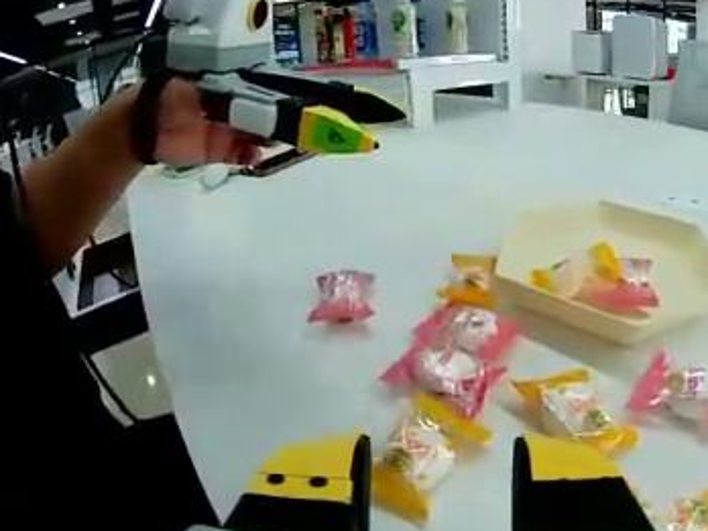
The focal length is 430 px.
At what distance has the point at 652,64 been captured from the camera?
1.822 m

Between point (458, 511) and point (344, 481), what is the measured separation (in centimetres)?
12.9

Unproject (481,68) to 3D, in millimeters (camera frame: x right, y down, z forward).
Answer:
(321, -520, 1010)

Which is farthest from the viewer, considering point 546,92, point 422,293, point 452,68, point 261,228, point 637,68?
point 546,92

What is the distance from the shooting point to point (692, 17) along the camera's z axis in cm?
403.8

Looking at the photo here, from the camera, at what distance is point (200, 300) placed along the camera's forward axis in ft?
1.313

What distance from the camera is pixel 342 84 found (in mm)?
332

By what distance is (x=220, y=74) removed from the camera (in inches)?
10.88

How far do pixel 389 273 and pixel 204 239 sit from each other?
27.0 cm

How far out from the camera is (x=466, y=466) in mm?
204

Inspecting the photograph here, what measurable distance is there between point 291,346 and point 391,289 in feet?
0.341

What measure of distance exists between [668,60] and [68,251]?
296.0cm

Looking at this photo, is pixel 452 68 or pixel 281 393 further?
pixel 452 68

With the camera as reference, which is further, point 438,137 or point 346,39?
point 346,39

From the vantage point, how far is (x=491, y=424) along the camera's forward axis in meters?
0.226

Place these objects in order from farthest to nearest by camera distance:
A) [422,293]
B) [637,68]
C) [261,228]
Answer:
1. [637,68]
2. [261,228]
3. [422,293]

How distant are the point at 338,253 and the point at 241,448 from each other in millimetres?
251

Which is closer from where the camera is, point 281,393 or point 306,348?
point 281,393

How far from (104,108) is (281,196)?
0.359m

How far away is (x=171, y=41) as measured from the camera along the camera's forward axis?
270 millimetres

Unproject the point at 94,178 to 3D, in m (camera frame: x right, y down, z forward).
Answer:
(-0.232, -0.069, 0.322)

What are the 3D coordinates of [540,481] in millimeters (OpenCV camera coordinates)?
(37, 48, 78)

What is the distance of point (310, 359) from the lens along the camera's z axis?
30.6 cm
